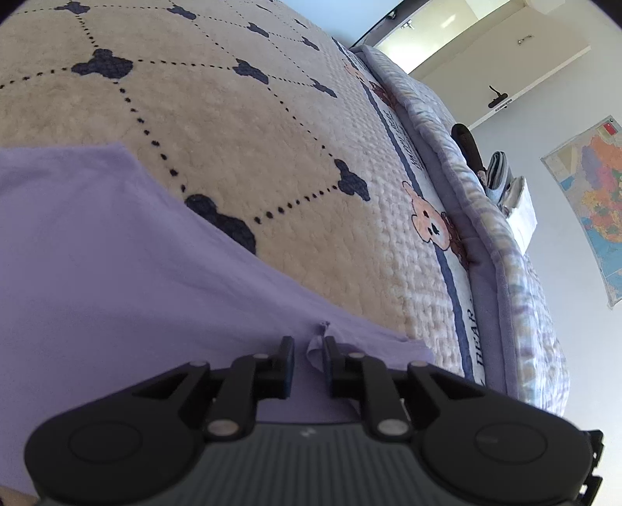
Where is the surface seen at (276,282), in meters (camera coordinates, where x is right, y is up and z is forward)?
(-0.020, -0.006, 0.190)

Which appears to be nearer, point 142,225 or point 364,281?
point 142,225

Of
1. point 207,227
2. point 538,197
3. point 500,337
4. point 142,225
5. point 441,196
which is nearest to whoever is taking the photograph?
point 142,225

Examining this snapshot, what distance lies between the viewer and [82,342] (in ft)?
0.32

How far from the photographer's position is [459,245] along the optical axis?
1.654ft

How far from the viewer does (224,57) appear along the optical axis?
307 mm

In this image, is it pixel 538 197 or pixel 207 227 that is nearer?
pixel 207 227

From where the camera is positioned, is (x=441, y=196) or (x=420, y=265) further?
(x=441, y=196)

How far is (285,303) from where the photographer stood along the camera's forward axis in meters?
0.18

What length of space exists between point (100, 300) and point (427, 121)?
787mm

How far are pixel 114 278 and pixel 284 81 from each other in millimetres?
405

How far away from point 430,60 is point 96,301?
295.3cm

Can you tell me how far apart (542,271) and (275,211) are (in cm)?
174.5

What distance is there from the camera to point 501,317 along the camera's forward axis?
1.233 ft

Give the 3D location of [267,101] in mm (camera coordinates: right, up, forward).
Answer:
(-49, 212, 311)

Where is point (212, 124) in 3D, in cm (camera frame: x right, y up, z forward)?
(-8.7, 13.5, 22.8)

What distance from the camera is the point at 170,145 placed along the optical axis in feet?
0.61

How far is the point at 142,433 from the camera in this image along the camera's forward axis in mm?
54

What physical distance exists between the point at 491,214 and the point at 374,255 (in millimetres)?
320

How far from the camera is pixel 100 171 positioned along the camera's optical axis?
0.13 m

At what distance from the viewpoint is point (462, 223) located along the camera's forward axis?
0.52 m

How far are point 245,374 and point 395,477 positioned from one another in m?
0.06

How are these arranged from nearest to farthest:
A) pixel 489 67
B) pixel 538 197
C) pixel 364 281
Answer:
1. pixel 364 281
2. pixel 538 197
3. pixel 489 67
